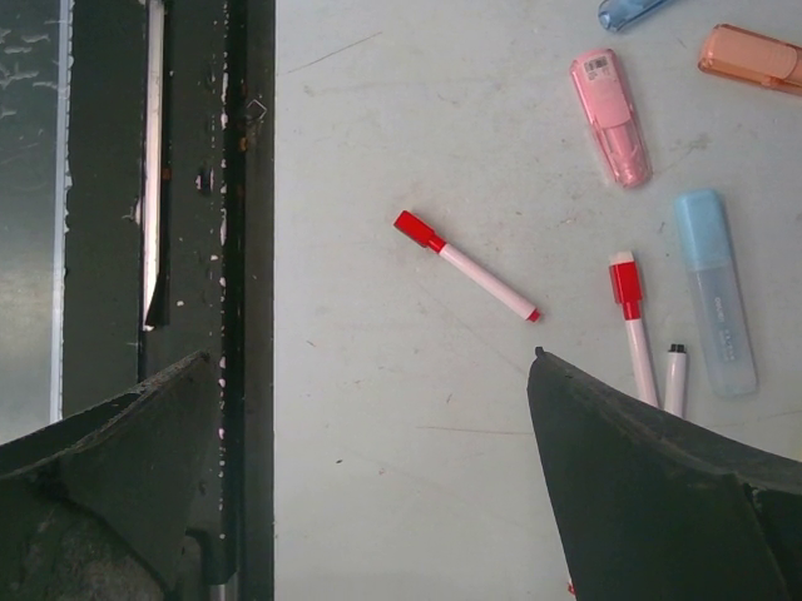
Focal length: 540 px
If the red marker seen at (411, 226) were moved slightly rightward in the frame, would it get farther from the red-capped marker seen at (622, 262) in the image?
Options: no | yes
Answer: no
Sweeping your eyes across this photo in one direction, from which side, left or right, should you start so that the red marker seen at (411, 226) is seen before the red-capped marker seen at (622, 262)?
Options: left | right
Answer: left
